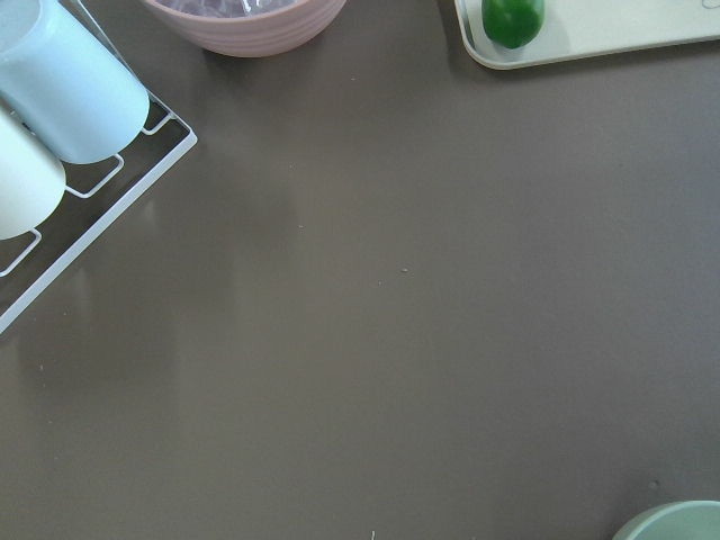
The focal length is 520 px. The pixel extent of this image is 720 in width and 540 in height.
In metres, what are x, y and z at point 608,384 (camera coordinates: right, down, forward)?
(0.181, 0.081, 0.383)

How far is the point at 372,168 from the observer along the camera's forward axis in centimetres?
42.7

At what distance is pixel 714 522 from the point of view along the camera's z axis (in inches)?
13.15

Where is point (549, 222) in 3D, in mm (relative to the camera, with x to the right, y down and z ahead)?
(149, -40, 413)

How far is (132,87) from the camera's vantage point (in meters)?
0.339

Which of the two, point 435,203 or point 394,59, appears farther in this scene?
point 394,59

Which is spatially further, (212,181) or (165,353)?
(212,181)

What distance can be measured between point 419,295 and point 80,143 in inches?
9.94

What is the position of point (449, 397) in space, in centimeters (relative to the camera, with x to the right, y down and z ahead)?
(6.5, 9.1, 38.3)

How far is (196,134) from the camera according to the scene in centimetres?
43.8

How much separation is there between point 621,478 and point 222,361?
299 mm

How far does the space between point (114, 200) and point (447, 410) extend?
0.308 meters

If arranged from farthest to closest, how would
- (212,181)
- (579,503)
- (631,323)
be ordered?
(212,181)
(631,323)
(579,503)

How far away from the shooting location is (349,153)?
43.1cm

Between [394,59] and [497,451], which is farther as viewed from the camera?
[394,59]

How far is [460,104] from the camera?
0.439 metres

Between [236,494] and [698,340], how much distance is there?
35.6cm

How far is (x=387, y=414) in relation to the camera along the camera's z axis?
381mm

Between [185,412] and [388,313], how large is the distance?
0.167 m

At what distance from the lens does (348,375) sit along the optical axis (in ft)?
1.274

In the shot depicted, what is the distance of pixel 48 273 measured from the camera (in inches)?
15.97

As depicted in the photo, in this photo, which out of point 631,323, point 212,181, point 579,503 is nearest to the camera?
point 579,503

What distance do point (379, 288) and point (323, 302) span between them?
0.146 feet
